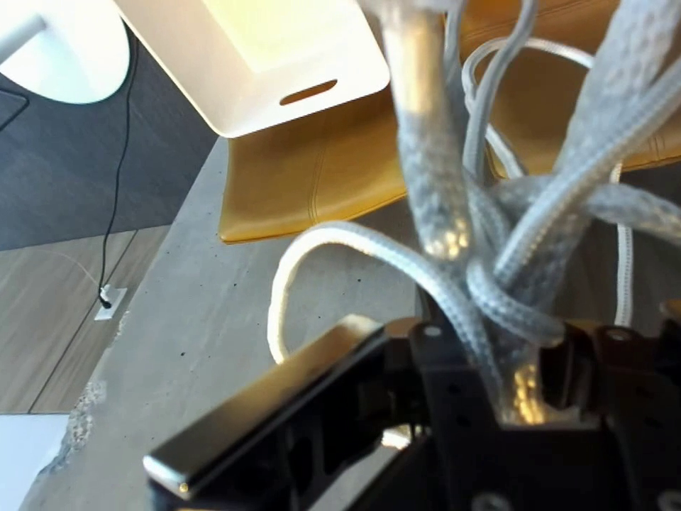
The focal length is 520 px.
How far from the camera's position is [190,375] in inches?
33.34

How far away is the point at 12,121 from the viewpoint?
6.559 ft

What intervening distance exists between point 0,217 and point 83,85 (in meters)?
1.016

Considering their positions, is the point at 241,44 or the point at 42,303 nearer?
the point at 241,44

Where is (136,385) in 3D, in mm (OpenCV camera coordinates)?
(-338, 217, 888)

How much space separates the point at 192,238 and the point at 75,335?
1354 mm

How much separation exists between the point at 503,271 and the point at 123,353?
3.062 feet

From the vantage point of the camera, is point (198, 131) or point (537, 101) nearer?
point (537, 101)

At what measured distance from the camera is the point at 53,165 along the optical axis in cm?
213.9

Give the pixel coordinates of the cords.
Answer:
(430, 177)

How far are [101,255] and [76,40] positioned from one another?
0.951 meters

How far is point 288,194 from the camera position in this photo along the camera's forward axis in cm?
76.7

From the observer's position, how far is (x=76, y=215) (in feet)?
7.701

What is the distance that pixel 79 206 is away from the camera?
7.551 feet

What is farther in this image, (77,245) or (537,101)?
(77,245)

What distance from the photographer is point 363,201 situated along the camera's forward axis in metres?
0.672

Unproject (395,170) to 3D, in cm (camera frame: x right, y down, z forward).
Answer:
(7.1, -10.8, 66.0)

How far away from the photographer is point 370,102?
76.3 cm
